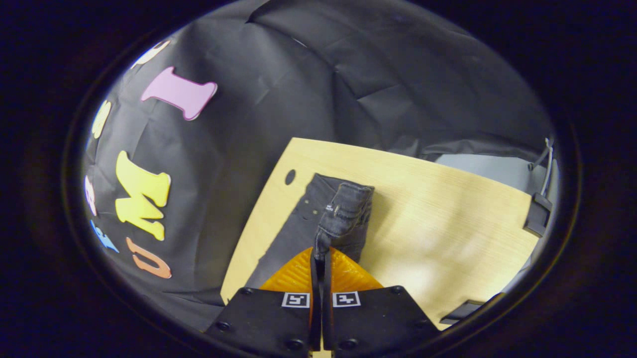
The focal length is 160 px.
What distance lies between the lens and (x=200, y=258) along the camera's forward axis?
0.507m

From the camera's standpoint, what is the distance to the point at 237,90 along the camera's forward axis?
442 millimetres

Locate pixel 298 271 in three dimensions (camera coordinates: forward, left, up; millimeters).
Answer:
(95, 14, -70)

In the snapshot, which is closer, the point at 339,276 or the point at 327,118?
the point at 339,276

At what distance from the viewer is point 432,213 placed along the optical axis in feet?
0.617

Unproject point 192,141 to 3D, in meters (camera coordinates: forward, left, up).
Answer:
(0.377, 0.410, 0.150)

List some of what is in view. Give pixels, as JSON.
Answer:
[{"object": "waistband", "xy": [346, 214]}, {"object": "dark jeans", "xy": [298, 224]}]

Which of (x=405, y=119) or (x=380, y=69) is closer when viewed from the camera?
(x=380, y=69)

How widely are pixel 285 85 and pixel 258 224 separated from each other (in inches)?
24.40

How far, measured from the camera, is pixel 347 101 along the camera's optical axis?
0.676m

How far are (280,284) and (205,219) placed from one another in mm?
591

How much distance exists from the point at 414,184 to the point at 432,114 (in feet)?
2.197

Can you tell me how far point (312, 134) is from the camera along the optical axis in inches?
25.51

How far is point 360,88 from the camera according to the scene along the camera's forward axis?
62.9cm

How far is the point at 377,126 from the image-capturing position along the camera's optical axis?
2.629 ft

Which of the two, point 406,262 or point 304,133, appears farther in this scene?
point 304,133

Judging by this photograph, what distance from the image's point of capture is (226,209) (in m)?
0.535

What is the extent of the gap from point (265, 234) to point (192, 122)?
503 millimetres
